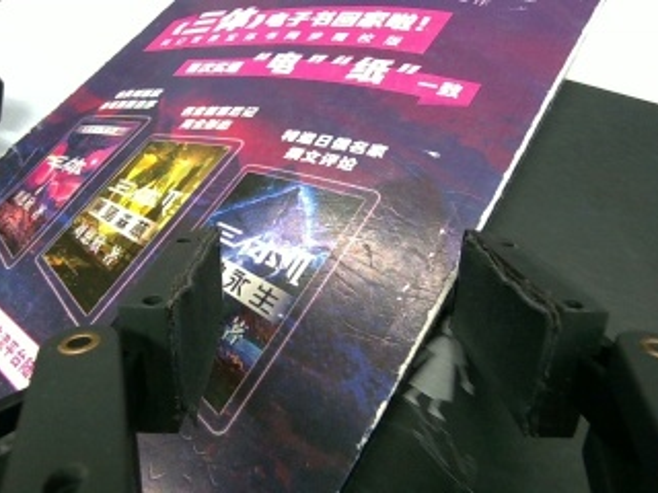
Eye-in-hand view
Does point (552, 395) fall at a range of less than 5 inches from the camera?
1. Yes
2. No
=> 1. Yes
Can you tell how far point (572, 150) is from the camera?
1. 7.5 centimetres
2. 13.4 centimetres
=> 2. 13.4 centimetres
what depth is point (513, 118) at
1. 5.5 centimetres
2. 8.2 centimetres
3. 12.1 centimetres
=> 3. 12.1 centimetres
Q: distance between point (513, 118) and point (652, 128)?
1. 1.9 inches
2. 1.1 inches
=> 1. 1.9 inches
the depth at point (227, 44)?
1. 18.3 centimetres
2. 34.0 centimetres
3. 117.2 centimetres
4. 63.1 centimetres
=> 1. 18.3 centimetres
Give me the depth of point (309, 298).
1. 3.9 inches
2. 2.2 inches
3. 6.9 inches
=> 1. 3.9 inches
